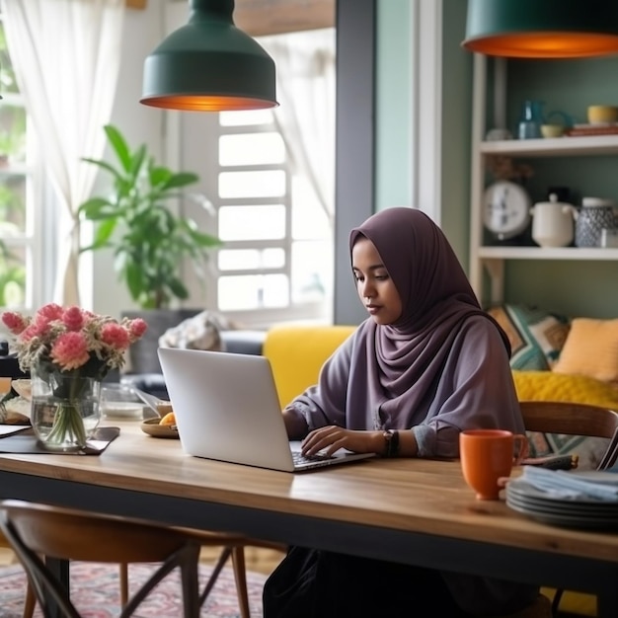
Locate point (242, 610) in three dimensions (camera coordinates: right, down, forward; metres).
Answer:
(-0.15, 0.70, 2.77)

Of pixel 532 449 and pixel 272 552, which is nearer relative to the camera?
pixel 532 449

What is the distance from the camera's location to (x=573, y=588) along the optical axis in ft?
5.46

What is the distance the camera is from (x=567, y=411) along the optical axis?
8.77 ft

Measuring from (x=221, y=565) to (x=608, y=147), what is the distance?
2.68m

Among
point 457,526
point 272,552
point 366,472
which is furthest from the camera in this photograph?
point 272,552

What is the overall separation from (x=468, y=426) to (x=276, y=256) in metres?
4.61

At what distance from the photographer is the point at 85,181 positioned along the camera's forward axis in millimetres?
5887

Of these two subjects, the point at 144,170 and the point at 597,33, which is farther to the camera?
the point at 144,170

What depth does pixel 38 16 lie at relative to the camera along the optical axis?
18.8 ft

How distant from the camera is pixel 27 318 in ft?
8.18

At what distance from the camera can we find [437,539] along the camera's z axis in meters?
1.79

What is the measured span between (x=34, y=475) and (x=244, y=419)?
1.41ft

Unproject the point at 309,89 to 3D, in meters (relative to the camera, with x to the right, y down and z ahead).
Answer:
(0.00, -1.25, 6.82)

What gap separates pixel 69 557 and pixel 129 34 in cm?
490

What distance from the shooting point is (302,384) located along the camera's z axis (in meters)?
4.58

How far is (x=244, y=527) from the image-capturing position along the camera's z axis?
2.00 meters

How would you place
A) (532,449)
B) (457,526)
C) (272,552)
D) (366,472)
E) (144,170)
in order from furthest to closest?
1. (144,170)
2. (272,552)
3. (532,449)
4. (366,472)
5. (457,526)

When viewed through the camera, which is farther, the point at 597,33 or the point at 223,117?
the point at 223,117

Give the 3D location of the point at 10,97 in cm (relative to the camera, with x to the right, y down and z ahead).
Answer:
(-145, -103, 580)

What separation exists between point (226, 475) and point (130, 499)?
0.58ft

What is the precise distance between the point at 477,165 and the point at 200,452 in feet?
8.62

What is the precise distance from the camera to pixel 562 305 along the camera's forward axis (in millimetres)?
4801
